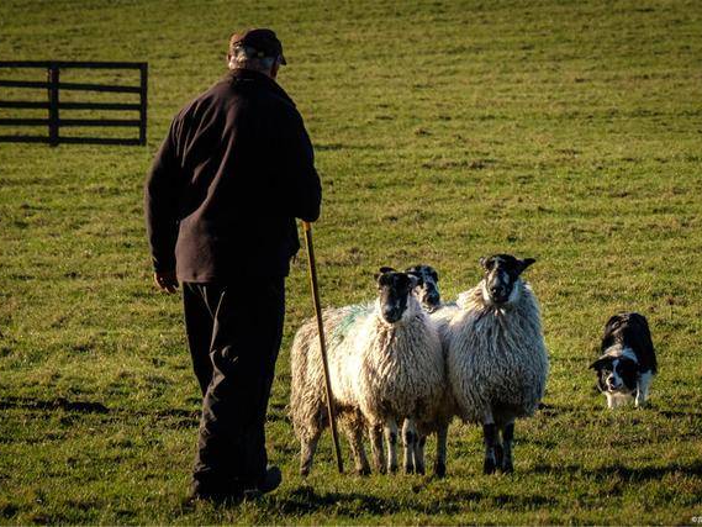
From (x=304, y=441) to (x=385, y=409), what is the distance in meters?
1.13

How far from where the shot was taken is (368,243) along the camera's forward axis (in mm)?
41468

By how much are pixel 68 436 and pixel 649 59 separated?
178 feet

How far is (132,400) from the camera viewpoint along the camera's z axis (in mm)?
25833

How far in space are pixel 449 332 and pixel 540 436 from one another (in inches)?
70.1

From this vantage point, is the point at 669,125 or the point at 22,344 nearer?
the point at 22,344

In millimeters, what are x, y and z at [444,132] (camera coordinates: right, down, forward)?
(2224, -3103, 58839)

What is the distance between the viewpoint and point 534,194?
47.6m

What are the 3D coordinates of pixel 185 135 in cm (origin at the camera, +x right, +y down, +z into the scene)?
(-96, -75, 1448)

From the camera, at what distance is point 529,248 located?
40.5 meters

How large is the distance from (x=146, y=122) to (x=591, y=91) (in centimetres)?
1488

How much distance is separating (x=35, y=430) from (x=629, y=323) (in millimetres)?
7767

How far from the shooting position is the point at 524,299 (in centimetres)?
2028

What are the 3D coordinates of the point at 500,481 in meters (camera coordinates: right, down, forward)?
(1.01, 1.48, 16.86)

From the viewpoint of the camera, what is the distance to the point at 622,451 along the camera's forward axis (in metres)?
19.4

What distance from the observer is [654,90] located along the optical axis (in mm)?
67232

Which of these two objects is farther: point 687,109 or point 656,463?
point 687,109

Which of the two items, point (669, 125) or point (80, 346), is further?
point (669, 125)

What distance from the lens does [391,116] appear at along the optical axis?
62.6 meters

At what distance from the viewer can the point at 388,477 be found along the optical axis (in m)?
17.8

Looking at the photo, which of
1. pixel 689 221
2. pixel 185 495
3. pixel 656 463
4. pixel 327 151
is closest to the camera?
pixel 185 495

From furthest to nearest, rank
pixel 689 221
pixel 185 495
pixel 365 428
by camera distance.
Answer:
1. pixel 689 221
2. pixel 365 428
3. pixel 185 495

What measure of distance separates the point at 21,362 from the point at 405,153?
85.1 ft
